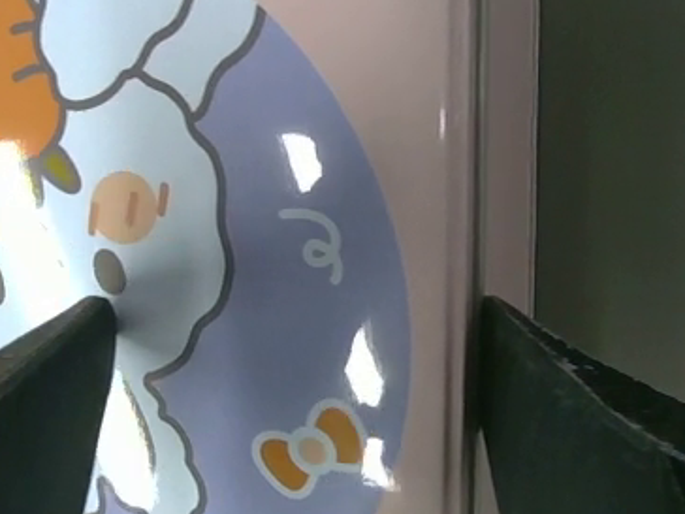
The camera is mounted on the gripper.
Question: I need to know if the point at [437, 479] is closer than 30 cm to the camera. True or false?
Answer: True

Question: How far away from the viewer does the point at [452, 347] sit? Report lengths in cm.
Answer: 11.8 cm

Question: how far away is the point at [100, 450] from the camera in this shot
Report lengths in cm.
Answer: 14.5 cm

